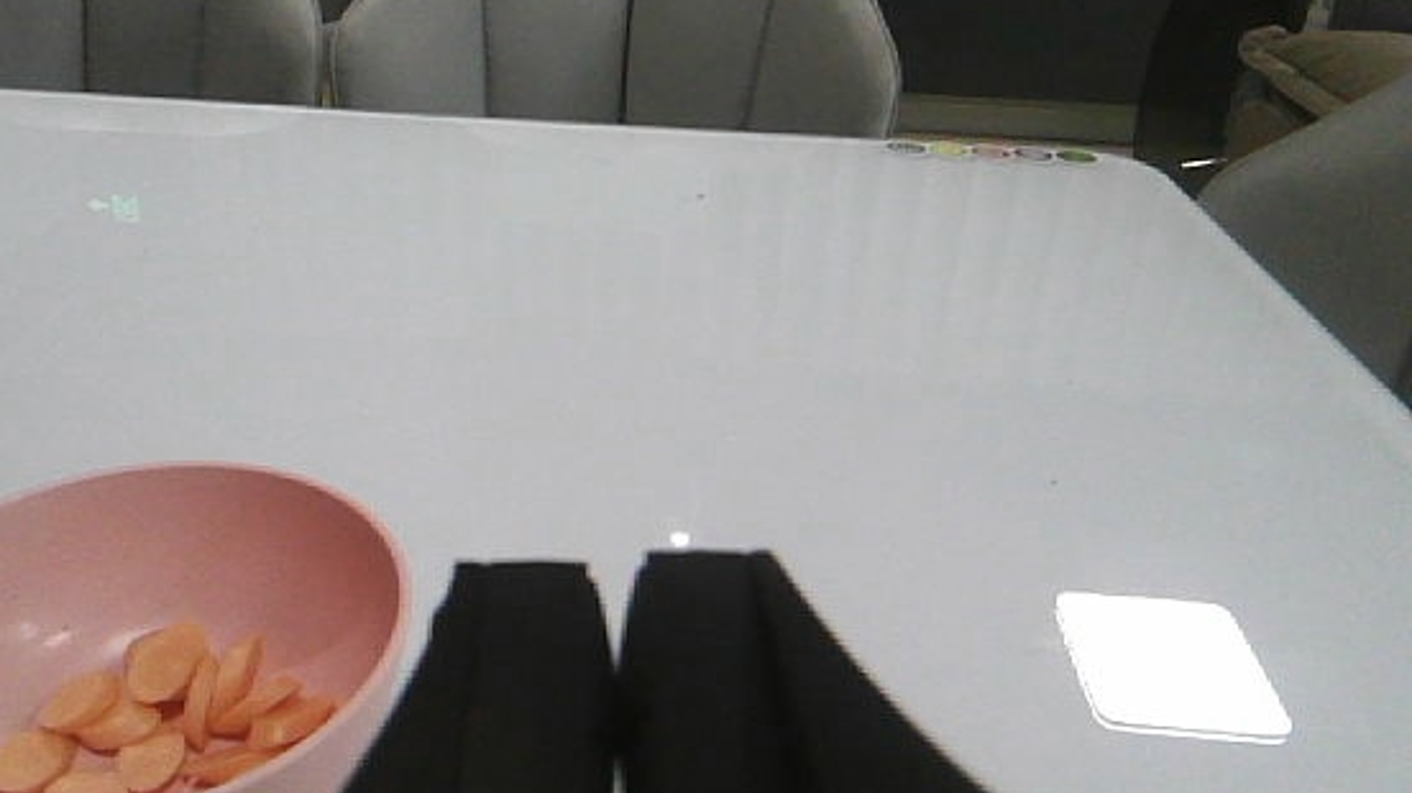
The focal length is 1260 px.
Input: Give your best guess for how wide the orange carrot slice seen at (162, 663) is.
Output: 2.0 centimetres
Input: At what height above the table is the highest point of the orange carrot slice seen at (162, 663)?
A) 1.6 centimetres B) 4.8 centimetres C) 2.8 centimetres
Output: A)
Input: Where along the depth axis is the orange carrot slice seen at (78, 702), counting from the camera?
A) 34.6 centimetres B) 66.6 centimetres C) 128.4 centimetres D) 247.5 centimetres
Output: A)
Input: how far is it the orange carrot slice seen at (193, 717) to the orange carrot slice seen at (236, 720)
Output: 1.2 centimetres
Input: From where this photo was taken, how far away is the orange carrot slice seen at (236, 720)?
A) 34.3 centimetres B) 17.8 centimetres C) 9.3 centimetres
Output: A)
